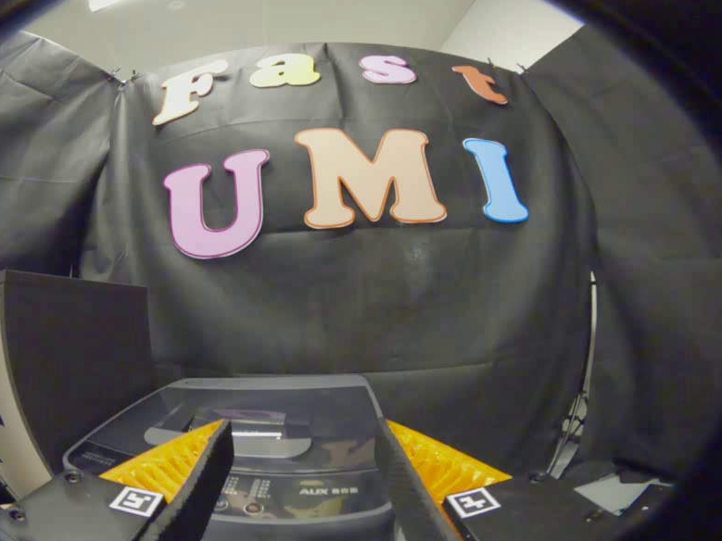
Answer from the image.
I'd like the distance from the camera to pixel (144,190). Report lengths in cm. 68.1 cm
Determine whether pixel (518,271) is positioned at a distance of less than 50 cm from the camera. no
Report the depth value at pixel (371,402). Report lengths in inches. 15.4 in
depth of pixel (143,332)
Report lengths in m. 0.418 m
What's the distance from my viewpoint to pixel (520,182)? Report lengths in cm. 75.9 cm
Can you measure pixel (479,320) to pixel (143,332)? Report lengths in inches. 28.4 in
